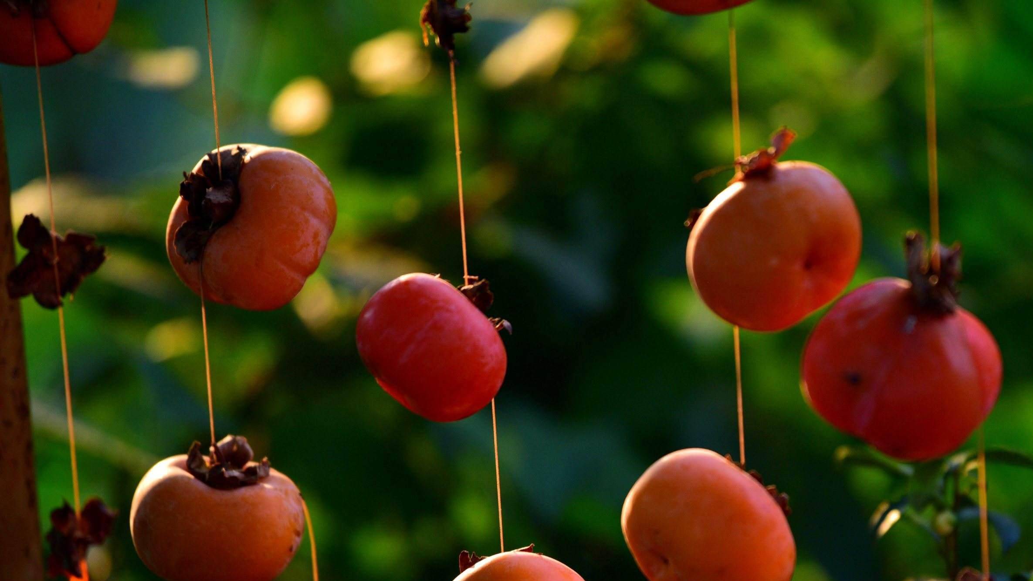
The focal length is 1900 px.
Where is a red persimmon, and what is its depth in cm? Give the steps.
Location: (905, 362)
Endpoints: (876, 446), (941, 247)
Size in pixels = sqrt((941 - 876)^2 + (446 - 247)^2) = 209 px
True size: about 6.9 cm
Depth = focal length * true size / size in pixels = 1900 * 6.9 / 209 = 62.7 cm
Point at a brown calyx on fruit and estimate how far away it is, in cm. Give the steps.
Location: (209, 200)
Endpoints: (183, 259), (232, 148)
Size in pixels = sqrt((232 - 183)^2 + (259 - 148)^2) = 121 px
True size: about 3.9 cm
Depth = focal length * true size / size in pixels = 1900 * 3.9 / 121 = 61.2 cm
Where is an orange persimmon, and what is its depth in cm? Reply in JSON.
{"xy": [709, 536], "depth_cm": 62.1}
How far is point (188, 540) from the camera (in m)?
0.626
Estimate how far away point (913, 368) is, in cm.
61.8
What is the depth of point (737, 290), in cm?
62.5
